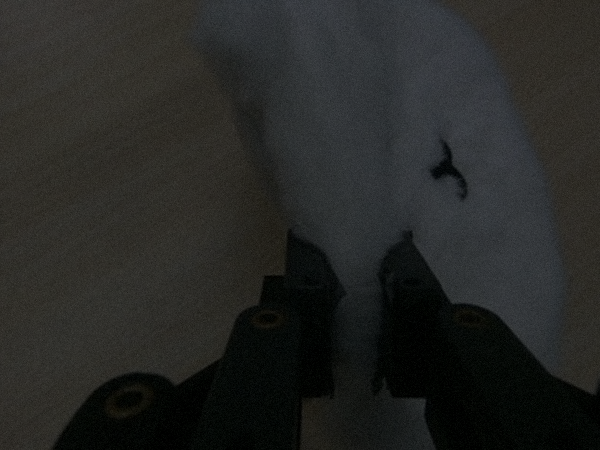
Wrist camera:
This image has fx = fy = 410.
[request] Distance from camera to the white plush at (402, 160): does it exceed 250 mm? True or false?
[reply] false
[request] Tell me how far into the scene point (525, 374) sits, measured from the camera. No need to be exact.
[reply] 54 mm
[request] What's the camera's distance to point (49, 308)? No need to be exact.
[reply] 134 mm
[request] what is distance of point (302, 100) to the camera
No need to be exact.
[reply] 95 mm
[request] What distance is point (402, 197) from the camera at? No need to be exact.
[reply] 126 mm
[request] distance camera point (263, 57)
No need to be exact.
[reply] 94 mm
